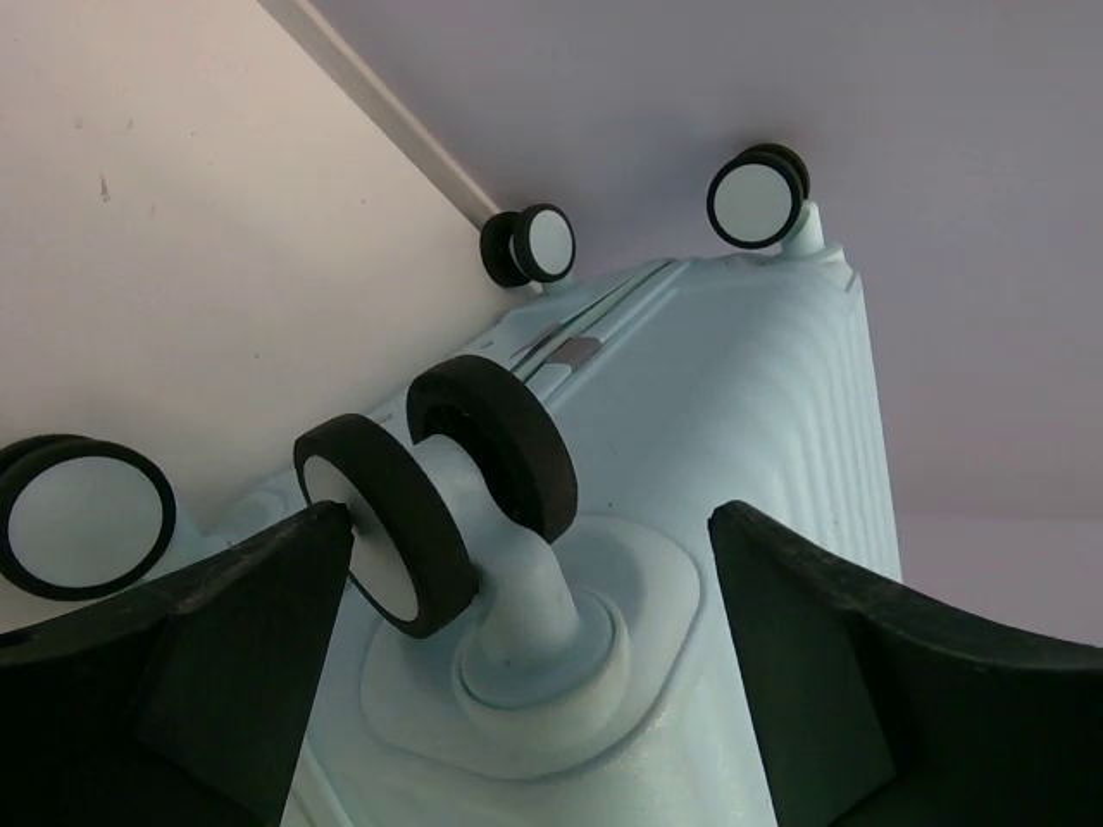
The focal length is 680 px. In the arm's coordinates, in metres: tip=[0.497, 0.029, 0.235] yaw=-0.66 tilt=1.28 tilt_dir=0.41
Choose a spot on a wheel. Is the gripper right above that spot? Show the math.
Wheel: pixel (469, 400)
Spot straight below the gripper: (519, 496)
Error right in the picture ≈ -0.007 m
Error up in the picture ≈ 0.021 m
Picture right, in the arm's axes = (cos(yaw), sin(yaw)) = (cos(-0.66), sin(-0.66)) = (0.790, -0.613)
Picture up, in the arm's axes = (-sin(yaw), cos(yaw)) = (0.613, 0.790)
Move = error right · picture right + error up · picture up = -0.007 · (0.790, -0.613) + 0.021 · (0.613, 0.790) = (0.007, 0.021) m
Goal = tip + move = (0.497, 0.029) + (0.007, 0.021) = (0.504, 0.050) m
Distance to move = √(0.007² + 0.021²) = 0.022 m
Lined up (within 0.02 m)? 0.022 ≥ 0.02, so no
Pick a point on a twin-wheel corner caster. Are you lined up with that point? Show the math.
Twin-wheel corner caster: pixel (526, 245)
Spot straight below the gripper: (519, 496)
Error right in the picture ≈ 0.243 m
Error up in the picture ≈ 0.170 m
Picture right, in the arm's axes = (cos(yaw), sin(yaw)) = (cos(-0.66), sin(-0.66)) = (0.790, -0.613)
Picture up, in the arm's axes = (-sin(yaw), cos(yaw)) = (0.613, 0.790)
Move = error right · picture right + error up · picture up = 0.243 · (0.790, -0.613) + 0.170 · (0.613, 0.790) = (0.296, -0.015) m
Goal = tip + move = (0.497, 0.029) + (0.296, -0.015) = (0.793, 0.014) m
Distance to move = √(0.296² + (-0.015)²) = 0.296 m
Lined up (within 0.02 m)? 0.296 ≥ 0.02, so no
